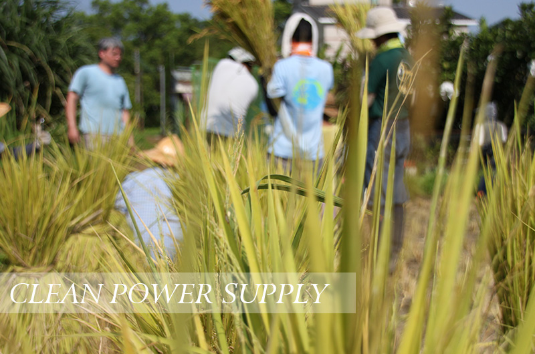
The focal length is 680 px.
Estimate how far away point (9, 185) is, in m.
3.49
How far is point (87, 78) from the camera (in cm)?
577.1
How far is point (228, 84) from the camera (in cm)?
511.2
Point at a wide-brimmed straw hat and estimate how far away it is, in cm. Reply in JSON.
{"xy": [380, 23], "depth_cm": 429.9}
